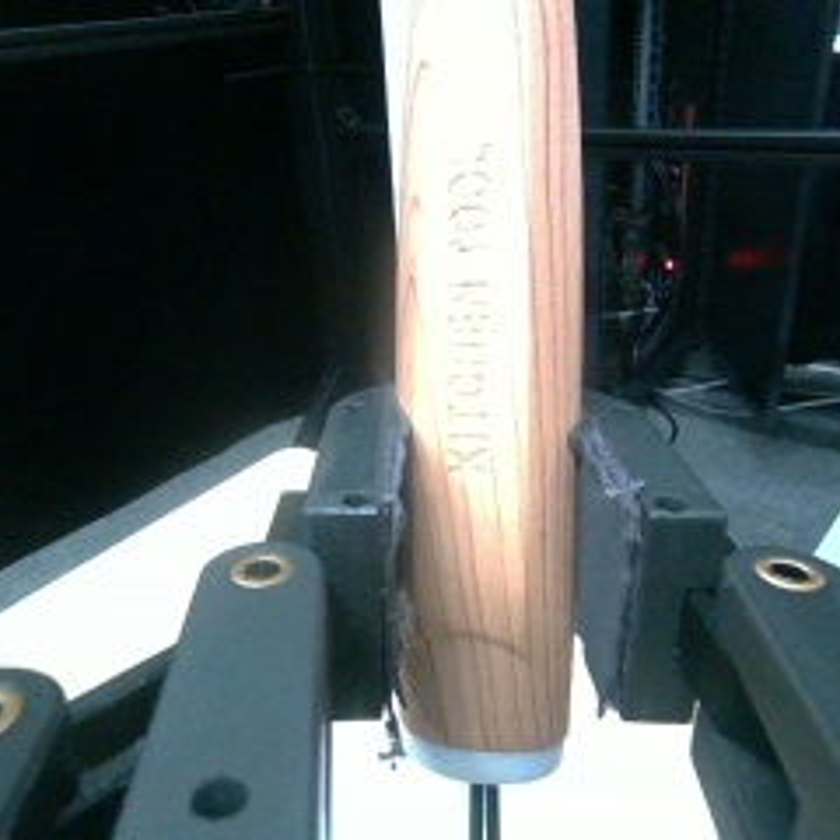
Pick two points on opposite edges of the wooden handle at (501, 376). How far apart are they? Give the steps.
Physical size ≈ 2.2 cm
Edge pixels: (397, 376), (579, 376)
Size in the image = 579 - 397 = 182 px
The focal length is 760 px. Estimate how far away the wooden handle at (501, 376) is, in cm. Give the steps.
Distance = focal length * physical size / size in the image = 760 * 2.2 / 182 = 9.2 cm
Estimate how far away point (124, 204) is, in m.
1.268
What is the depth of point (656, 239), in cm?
198.3
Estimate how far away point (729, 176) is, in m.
1.799
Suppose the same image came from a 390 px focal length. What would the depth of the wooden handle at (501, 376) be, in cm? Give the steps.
Distance = focal length * physical size / size in the image = 390 * 2.2 / 182 = 4.7 cm
